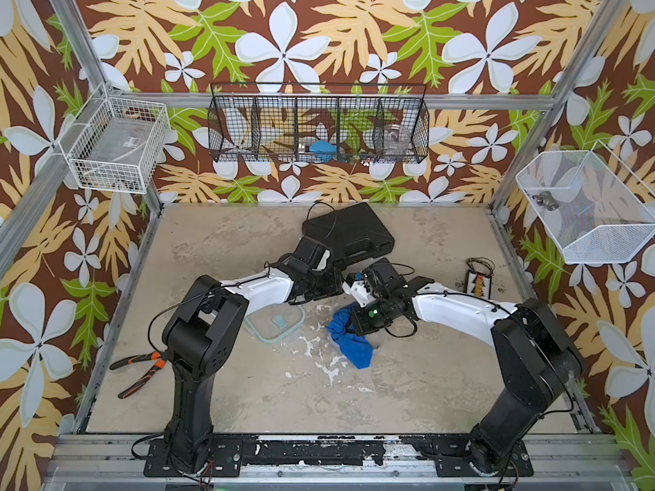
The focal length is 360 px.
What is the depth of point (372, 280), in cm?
77.1
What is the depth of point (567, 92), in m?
0.916
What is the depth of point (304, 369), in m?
0.877
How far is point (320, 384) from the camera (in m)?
0.858
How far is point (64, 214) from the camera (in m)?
0.794
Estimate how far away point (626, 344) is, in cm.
74.3
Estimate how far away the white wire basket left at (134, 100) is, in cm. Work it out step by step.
Actual size ≈ 15.0 cm
Endpoints: (104, 97), (165, 102)
Apparent size = sqrt((165 - 104)^2 + (102 - 97)^2) = 61 px
Depth = focal length * actual size / apparent size = 360 * 15.0 / 61 = 88.5 cm
